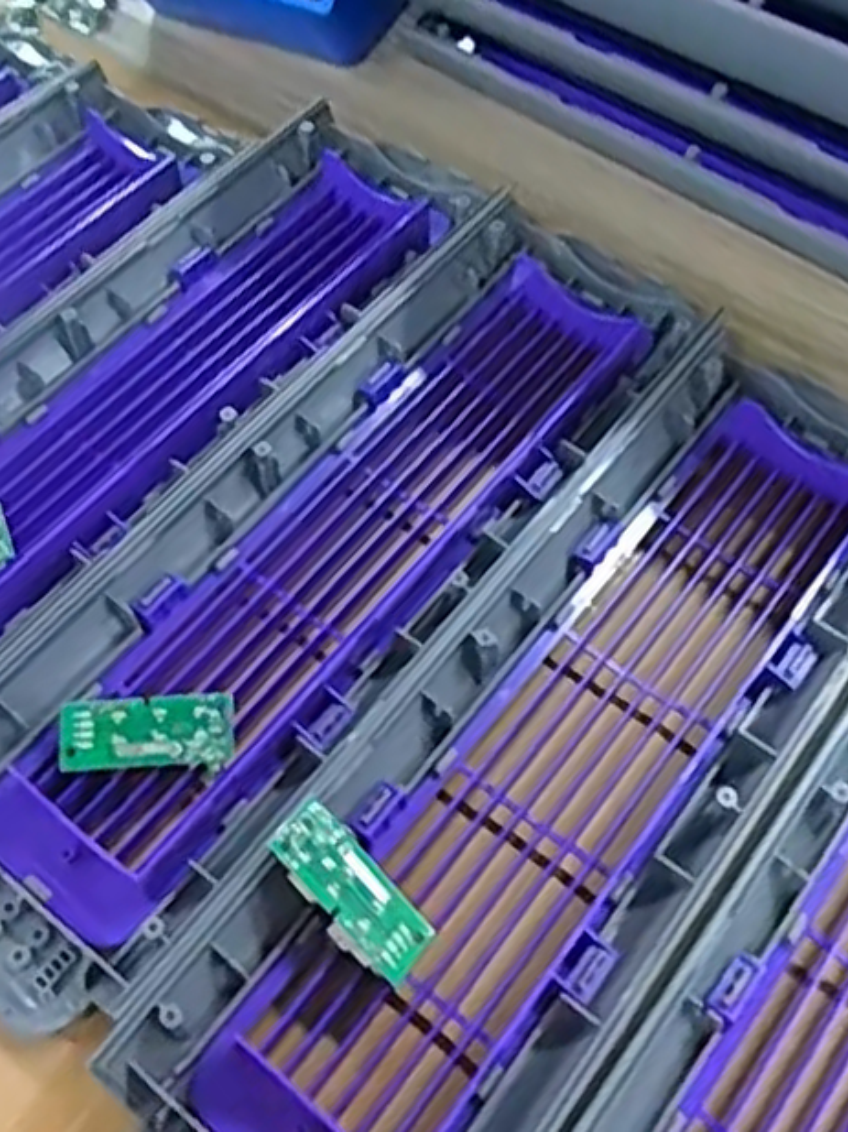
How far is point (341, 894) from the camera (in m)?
0.257
